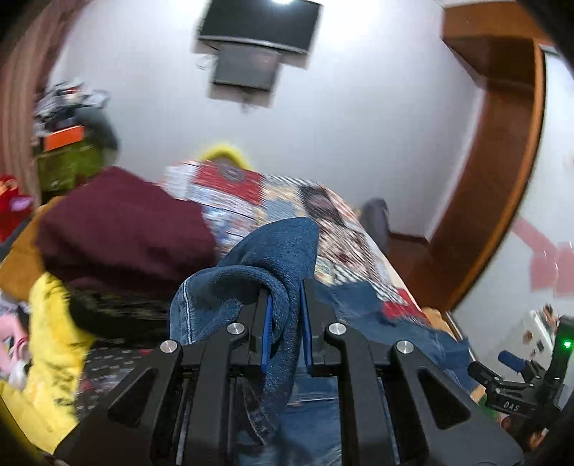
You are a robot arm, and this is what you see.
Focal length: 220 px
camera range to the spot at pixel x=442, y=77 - 1.18 m.
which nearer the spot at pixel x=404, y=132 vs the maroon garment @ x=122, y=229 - The maroon garment @ x=122, y=229.
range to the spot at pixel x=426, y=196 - 1.80 m.
